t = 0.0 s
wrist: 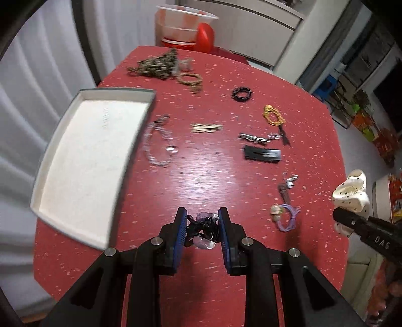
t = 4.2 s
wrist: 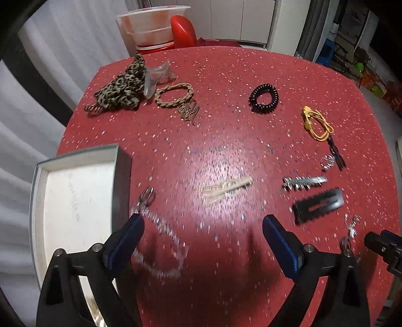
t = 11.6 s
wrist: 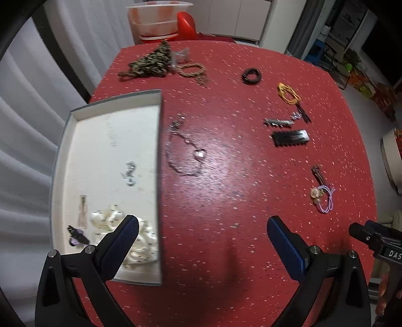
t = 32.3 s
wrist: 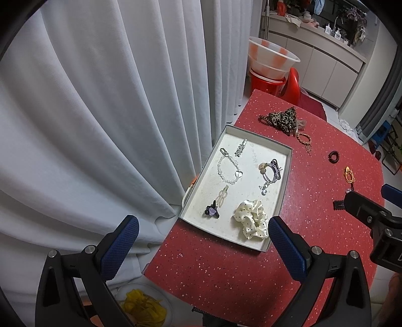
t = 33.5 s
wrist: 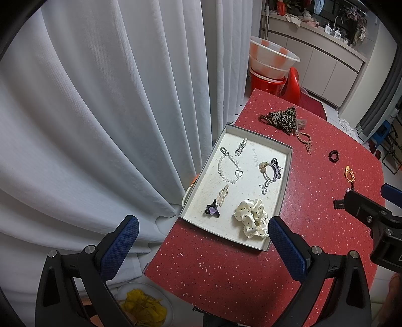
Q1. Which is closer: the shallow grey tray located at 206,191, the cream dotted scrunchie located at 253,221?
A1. The cream dotted scrunchie

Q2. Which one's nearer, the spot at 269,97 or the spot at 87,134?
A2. The spot at 87,134

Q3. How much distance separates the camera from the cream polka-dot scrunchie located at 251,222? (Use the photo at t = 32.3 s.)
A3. 29.1cm

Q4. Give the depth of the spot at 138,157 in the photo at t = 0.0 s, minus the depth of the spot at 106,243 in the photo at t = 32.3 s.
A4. 17.9cm

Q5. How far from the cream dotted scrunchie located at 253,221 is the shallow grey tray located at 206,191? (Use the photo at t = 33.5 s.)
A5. 14.1cm

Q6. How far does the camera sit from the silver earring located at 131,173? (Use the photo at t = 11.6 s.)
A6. 21.8cm

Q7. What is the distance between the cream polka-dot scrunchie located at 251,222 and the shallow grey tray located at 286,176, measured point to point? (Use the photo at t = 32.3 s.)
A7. 16.4cm

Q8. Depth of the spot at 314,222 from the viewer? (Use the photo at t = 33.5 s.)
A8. 32.1cm

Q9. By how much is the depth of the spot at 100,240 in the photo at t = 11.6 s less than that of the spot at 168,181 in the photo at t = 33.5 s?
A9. 49.4cm

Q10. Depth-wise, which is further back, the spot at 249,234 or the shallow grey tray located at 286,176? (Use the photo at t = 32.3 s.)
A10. The shallow grey tray located at 286,176

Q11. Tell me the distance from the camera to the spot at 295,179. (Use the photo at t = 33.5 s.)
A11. 38.1cm

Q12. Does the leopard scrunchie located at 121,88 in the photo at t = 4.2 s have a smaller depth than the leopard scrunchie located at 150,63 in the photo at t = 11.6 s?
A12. Yes

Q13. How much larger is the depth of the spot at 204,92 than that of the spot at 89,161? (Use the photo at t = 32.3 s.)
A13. 23.9cm

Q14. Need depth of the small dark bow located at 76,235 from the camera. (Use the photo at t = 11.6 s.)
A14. 16.6cm

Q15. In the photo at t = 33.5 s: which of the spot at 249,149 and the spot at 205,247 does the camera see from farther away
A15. The spot at 249,149

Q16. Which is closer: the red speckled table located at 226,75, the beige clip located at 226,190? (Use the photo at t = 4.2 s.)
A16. The beige clip

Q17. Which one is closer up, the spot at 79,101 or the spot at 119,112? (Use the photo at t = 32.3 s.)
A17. The spot at 79,101

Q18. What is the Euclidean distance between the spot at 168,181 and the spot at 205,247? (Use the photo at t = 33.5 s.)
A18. 36.8cm

